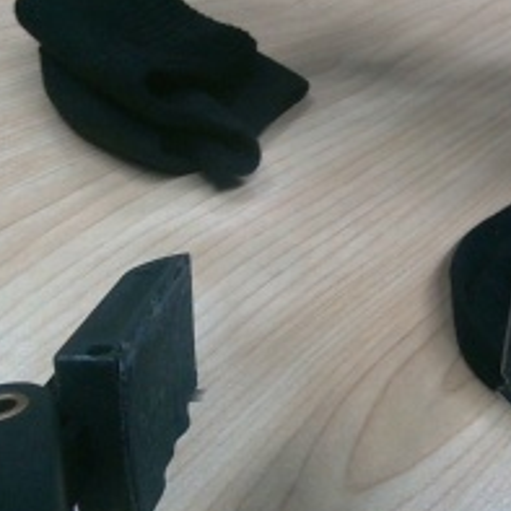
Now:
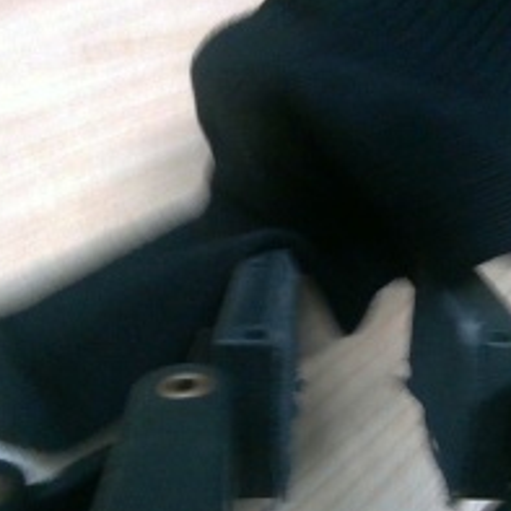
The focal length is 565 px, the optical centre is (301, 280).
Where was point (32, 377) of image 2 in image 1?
[187, 114]
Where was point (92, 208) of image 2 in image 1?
hidden
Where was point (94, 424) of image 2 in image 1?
[221, 155]
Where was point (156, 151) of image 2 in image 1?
hidden
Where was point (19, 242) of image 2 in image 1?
hidden
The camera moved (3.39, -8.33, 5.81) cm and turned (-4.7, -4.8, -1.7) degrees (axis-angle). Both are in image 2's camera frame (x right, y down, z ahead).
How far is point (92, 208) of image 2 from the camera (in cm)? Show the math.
Same point in image 1: hidden, so can't triangulate
Estimated depth ≈ 16.4 cm
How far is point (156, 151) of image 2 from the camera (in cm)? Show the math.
Same point in image 1: hidden, so can't triangulate
Estimated depth ≈ 18.0 cm
